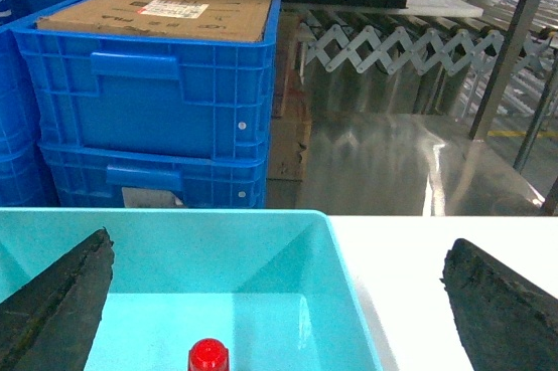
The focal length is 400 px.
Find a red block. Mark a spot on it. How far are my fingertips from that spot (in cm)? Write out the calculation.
Where the fingertips would meet: at (277, 246), depth ≈ 10.1 cm
Red block: at (208, 363), depth ≈ 28.1 cm
Forward = object depth − fingertip depth = 28.1 − 10.1 = 18.0 cm
Right of the fingertips ≈ -3.2 cm
Down from the fingertips ≈ 12.3 cm
Distance = √(forward² + right² + down²) = √(18.0² + (-3.2)² + 12.3²) = 22.0 cm
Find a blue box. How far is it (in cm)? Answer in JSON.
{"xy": [296, 271], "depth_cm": 39.1}
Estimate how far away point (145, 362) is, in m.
0.341
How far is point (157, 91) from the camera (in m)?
0.497
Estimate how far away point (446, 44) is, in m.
1.378
